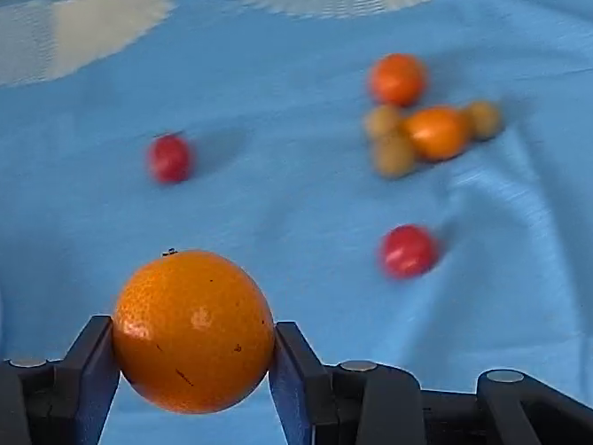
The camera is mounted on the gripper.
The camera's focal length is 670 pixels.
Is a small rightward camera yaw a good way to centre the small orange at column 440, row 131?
yes
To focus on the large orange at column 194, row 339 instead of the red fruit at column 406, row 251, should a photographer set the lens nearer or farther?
nearer
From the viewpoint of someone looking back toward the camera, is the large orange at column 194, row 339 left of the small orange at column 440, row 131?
no
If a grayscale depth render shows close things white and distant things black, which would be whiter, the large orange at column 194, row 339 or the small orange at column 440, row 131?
the large orange
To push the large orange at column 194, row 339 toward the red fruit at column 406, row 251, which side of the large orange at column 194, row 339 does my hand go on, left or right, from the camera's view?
left
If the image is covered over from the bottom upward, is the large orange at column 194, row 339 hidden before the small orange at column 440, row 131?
yes
